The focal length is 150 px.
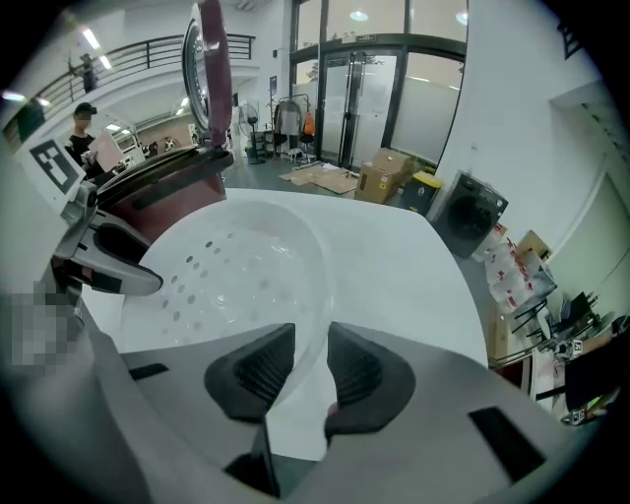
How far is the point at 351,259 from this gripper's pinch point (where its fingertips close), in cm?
21.1

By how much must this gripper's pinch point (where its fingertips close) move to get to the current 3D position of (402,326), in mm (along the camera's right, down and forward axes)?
(152, 73, 97)

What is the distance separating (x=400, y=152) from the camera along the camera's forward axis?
2068mm

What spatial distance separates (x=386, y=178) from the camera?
5.727 feet

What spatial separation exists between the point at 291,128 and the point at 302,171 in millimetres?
1222

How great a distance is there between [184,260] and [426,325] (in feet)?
1.250

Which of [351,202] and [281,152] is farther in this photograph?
[281,152]

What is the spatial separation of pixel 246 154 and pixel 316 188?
117.32 inches

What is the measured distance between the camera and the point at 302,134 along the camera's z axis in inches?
101.58

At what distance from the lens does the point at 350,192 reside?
87.27 inches

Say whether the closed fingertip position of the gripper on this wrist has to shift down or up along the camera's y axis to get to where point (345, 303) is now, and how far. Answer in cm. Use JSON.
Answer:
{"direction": "down", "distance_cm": 3.6}

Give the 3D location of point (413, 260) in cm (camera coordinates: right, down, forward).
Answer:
(23.1, 2.6, 30.2)

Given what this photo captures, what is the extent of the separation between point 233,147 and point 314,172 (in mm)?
3424

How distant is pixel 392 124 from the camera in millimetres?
1856

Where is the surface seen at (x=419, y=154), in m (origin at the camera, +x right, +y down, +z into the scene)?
(1.737, -1.540, 1.865)

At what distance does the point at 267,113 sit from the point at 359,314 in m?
4.719

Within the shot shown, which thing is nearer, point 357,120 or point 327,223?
point 327,223

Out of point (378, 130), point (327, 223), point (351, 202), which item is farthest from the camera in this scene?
point (378, 130)

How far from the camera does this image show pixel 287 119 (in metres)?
2.629

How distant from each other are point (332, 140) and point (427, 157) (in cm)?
190.6

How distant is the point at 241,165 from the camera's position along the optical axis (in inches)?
123.44

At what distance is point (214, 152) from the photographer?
22.2cm

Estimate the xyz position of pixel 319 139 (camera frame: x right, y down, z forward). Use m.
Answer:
(0.150, -2.455, 2.894)

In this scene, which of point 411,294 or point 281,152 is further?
point 281,152

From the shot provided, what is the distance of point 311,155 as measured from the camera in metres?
3.110

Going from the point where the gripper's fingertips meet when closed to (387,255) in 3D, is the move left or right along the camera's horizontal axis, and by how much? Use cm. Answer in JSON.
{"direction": "right", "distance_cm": 17.1}

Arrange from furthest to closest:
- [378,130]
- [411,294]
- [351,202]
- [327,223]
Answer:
[378,130] → [351,202] → [327,223] → [411,294]
